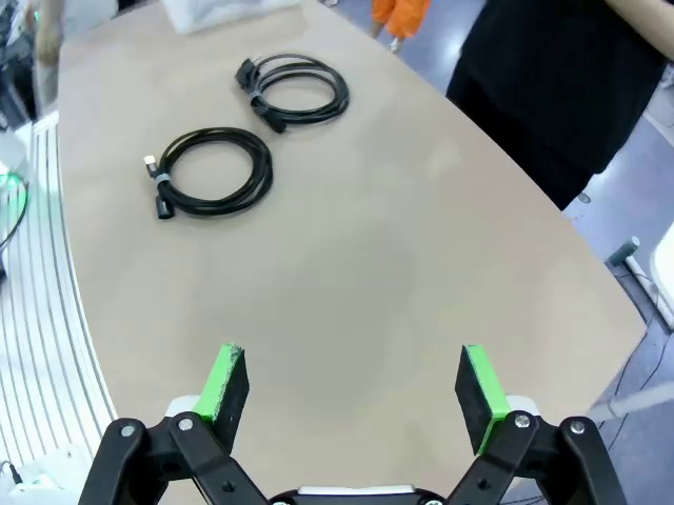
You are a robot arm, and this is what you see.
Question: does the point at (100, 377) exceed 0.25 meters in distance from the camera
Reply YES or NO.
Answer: YES

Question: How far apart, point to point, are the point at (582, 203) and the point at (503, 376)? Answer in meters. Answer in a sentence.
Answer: It's about 1.720 meters.

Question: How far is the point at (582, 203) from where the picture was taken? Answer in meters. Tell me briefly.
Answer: Approximately 1.652 meters.

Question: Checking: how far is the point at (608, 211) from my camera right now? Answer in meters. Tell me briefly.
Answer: About 1.639 meters from the camera.

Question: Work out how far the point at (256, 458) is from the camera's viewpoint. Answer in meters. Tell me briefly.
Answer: Close to 0.315 meters.

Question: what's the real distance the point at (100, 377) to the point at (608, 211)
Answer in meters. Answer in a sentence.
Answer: It's about 2.149 meters.

